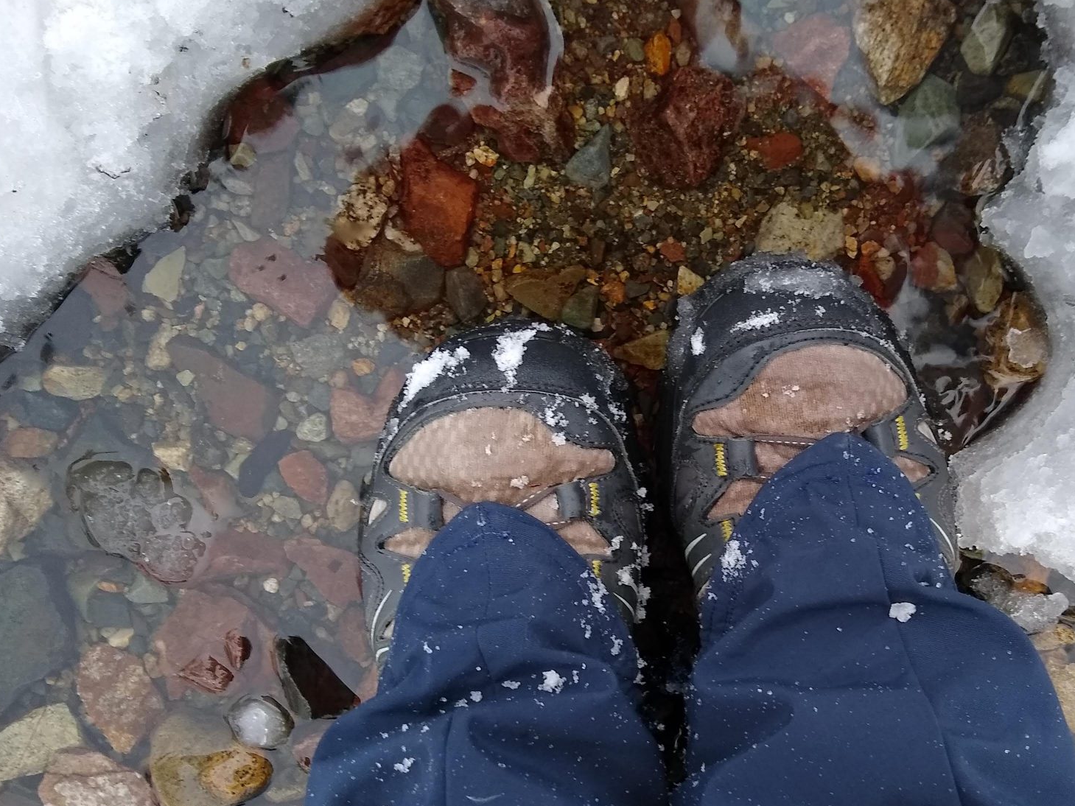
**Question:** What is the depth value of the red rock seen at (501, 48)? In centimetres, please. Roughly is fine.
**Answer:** Around 48 cm

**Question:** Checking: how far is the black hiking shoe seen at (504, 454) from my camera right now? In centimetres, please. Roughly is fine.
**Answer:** Around 49 cm

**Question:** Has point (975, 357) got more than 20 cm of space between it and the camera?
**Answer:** Yes

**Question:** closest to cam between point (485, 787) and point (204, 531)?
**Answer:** Point (485, 787)

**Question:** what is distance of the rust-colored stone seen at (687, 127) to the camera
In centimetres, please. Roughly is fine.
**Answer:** Around 49 cm

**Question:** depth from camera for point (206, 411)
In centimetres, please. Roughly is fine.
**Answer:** Around 52 cm

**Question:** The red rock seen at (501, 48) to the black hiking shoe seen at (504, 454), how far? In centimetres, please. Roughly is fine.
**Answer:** Around 16 cm

